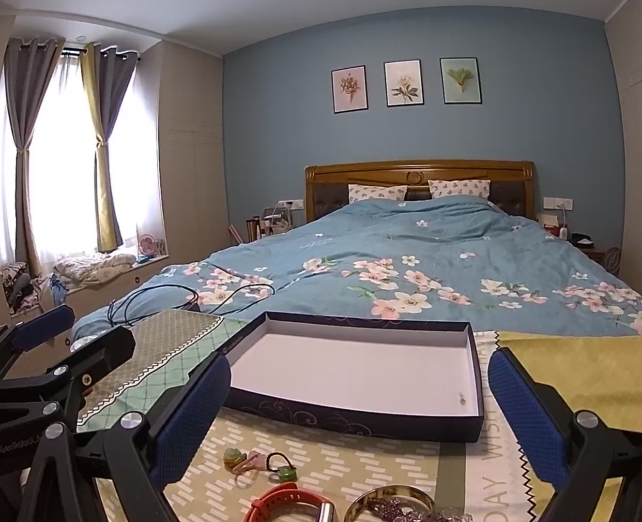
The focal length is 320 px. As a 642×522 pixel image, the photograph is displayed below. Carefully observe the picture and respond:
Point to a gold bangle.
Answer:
(390, 521)

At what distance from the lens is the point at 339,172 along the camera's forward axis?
8.140 ft

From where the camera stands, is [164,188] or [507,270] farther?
[164,188]

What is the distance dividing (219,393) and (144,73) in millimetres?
3131

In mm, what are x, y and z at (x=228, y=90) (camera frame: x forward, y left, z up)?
(2830, 993, 1734)

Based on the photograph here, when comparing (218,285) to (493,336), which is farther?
(218,285)

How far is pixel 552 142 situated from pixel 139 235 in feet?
11.536

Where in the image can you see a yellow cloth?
(625, 400)

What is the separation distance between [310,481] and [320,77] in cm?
282.6

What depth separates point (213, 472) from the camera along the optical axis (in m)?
0.213

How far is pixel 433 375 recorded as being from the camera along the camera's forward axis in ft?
1.064

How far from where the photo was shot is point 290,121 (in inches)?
103.74

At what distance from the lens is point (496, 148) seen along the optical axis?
200.2 centimetres

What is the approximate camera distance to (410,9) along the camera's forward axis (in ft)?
6.403

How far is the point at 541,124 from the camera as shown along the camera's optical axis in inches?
70.73

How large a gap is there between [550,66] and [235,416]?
9.204 ft

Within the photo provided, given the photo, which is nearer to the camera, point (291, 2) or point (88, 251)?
point (291, 2)

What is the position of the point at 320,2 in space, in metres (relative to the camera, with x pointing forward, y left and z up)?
(1.908, 0.074, 2.043)

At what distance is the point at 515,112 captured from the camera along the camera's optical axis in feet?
6.115
